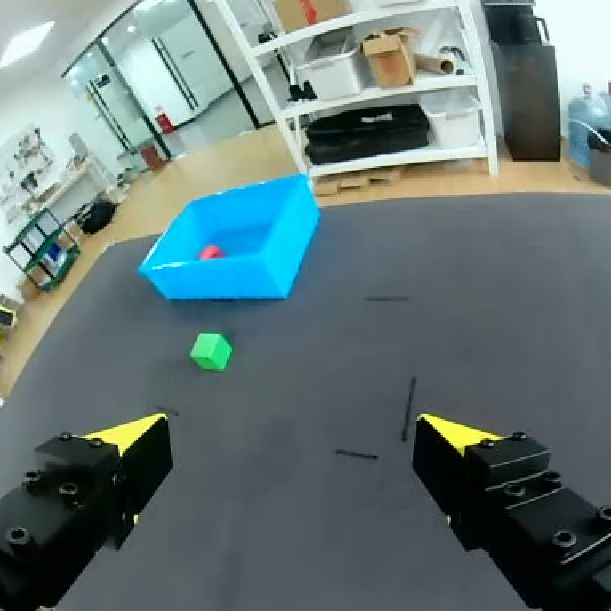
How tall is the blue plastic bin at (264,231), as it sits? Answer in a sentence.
It's 7.4 cm tall.
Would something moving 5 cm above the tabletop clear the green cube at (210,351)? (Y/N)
Y
